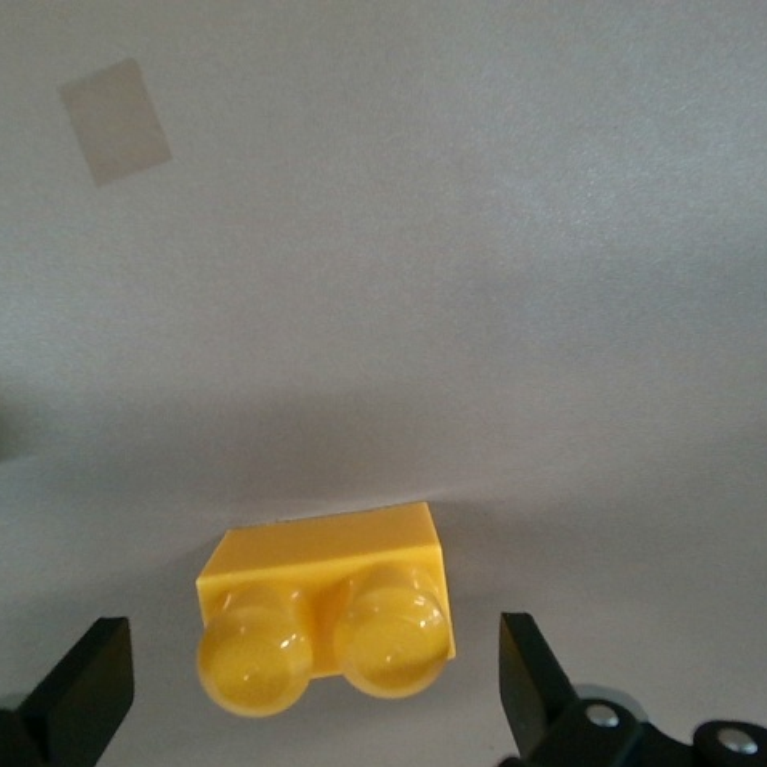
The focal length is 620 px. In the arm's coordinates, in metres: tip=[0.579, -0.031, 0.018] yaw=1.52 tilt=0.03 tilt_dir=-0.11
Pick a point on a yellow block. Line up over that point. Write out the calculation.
Yellow block: pixel (329, 594)
Going straight down, the gripper lands at: (319, 627)
Gap right in the picture ≈ 0.003 m
Gap up in the picture ≈ 0.013 m
Picture right, in the arm's axes = (cos(yaw), sin(yaw)) = (cos(1.52), sin(1.52)) = (0.051, 0.999)
Picture up, in the arm's axes = (-sin(yaw), cos(yaw)) = (-0.999, 0.051)
Move = gap right × picture right + gap up × picture up = 0.003 × (0.051, 0.999) + 0.013 × (-0.999, 0.051) = (-0.013, 0.004) m
Goal = tip + move = (0.579, -0.031) + (-0.013, 0.004) = (0.566, -0.027) m
Distance to move = √((-0.013)² + 0.004²) = 0.014 m
Lined up to begin with (within 0.02 m)? 0.014 < 0.02, so yes
